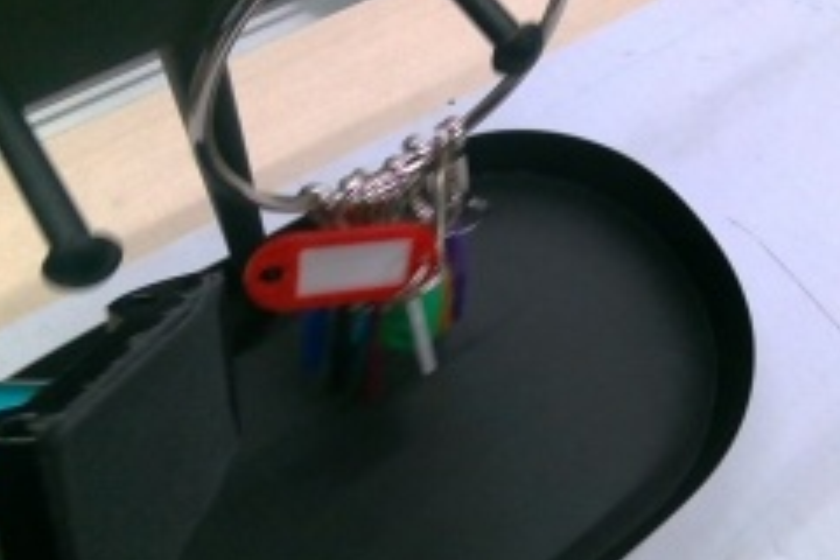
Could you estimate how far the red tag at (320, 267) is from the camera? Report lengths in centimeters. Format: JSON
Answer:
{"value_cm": 18.0}
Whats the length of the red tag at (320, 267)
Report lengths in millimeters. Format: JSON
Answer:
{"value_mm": 47}
